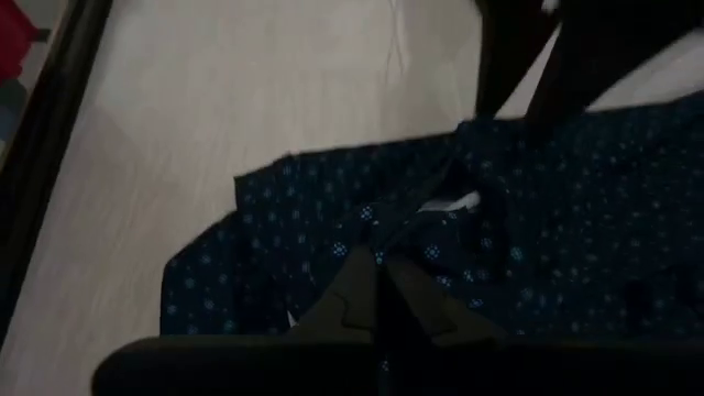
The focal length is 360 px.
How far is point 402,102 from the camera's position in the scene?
29.8 cm

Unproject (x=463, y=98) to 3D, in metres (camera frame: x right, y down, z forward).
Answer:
(0.094, -0.089, 0.307)

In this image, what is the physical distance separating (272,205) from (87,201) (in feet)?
0.42

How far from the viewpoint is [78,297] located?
0.699ft

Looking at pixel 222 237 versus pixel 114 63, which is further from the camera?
pixel 114 63

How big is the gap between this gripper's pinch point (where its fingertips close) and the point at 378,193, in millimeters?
138

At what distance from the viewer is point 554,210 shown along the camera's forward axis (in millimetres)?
251

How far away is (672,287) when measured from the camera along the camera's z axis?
0.774ft

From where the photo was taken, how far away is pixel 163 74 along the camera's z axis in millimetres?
287

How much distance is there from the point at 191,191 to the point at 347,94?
144 millimetres

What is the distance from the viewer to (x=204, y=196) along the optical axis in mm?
247

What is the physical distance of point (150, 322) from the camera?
8.31 inches

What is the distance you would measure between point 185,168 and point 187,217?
0.04 m

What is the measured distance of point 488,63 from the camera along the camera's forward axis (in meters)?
0.21

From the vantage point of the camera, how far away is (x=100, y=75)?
281 mm

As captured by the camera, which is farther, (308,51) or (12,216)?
(308,51)

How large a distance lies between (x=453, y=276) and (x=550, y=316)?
2.59 inches

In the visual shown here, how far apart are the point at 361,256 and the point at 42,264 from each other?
0.23 m

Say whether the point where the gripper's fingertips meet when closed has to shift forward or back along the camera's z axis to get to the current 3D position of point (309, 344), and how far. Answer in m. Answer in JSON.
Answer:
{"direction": "back", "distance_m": 0.074}

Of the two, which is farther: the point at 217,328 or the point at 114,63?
the point at 114,63

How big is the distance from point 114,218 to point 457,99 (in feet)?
0.90

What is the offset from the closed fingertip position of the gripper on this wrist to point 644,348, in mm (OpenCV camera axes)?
(19, -4, -74)

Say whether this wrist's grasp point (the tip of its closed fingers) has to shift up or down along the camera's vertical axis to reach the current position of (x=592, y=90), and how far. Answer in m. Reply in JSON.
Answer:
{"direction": "up", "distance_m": 0.072}

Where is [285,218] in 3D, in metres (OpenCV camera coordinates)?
(-0.044, 0.011, 0.226)

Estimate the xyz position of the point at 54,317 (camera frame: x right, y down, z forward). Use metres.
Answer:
(-0.177, 0.068, 0.207)
